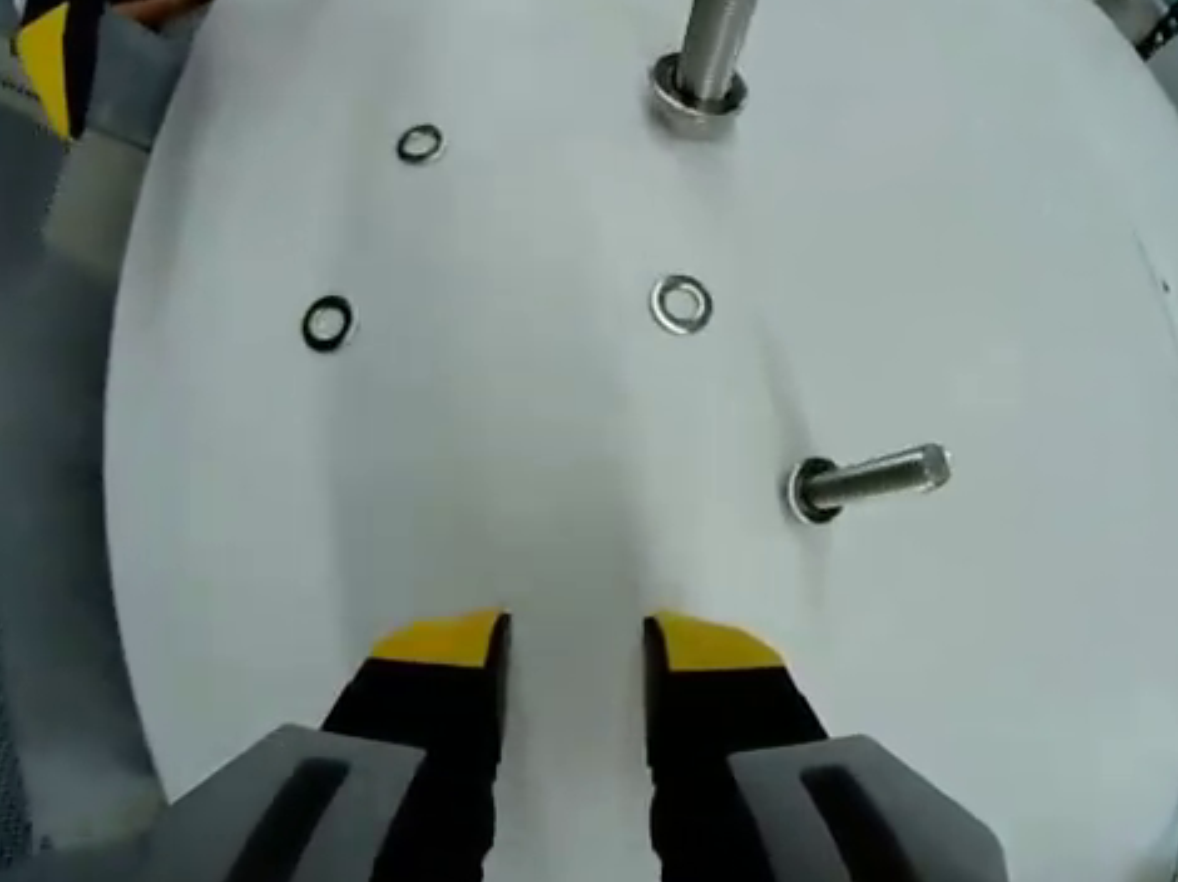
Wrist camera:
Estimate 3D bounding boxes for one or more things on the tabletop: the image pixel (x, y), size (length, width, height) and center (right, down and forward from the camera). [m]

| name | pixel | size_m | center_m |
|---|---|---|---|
| silver metal bolt | [818, 489] | [0.016, 0.013, 0.059] | [0.063, 0.011, 0.117] |

